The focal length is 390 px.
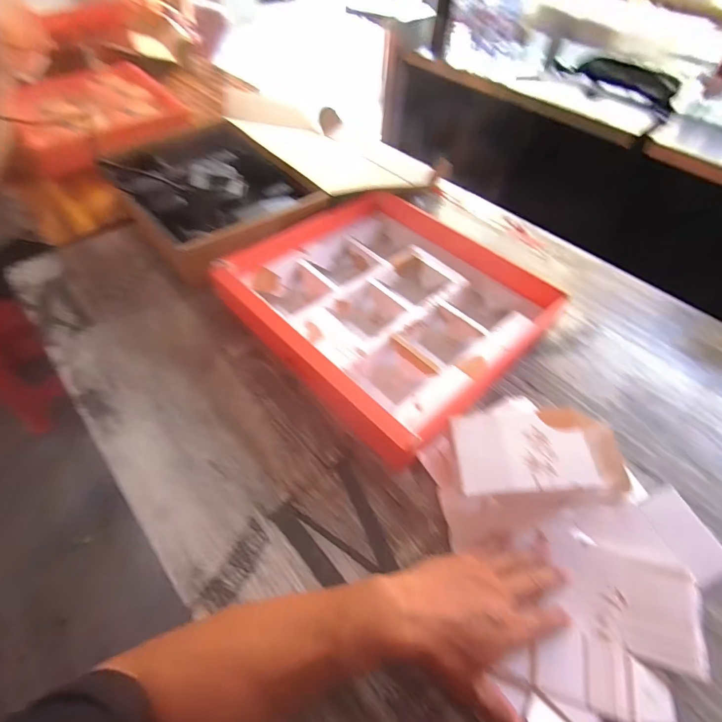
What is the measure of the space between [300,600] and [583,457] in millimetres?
301

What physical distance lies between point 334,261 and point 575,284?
42.2 cm

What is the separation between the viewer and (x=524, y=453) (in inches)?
15.70

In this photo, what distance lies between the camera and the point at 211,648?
0.936 ft

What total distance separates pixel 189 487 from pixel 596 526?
1.421 ft

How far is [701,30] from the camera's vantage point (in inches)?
52.17

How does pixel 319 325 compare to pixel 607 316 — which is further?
pixel 607 316

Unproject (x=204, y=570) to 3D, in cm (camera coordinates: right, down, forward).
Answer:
(-15.3, 20.4, 38.2)

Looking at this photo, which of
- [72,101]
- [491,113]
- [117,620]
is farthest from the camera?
[491,113]

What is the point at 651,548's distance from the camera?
388mm

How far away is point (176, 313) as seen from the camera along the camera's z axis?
0.595m

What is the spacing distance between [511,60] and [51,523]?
1.852m

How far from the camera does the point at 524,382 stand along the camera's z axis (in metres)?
0.528

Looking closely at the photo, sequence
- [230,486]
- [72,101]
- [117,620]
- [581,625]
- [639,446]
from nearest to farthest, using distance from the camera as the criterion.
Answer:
[581,625], [230,486], [639,446], [72,101], [117,620]

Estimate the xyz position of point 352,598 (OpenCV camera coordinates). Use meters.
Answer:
(-0.007, 0.186, 0.306)

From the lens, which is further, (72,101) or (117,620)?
(117,620)

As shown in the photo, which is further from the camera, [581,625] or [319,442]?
[319,442]

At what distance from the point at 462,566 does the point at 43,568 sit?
4.298ft

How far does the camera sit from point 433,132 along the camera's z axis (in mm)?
1315

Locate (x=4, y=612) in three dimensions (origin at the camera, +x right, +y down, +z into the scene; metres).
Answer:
(-0.954, 0.673, 1.048)

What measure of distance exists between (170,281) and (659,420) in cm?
73.8

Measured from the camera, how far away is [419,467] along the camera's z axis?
44.1 cm

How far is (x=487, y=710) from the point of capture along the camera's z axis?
30.2 cm
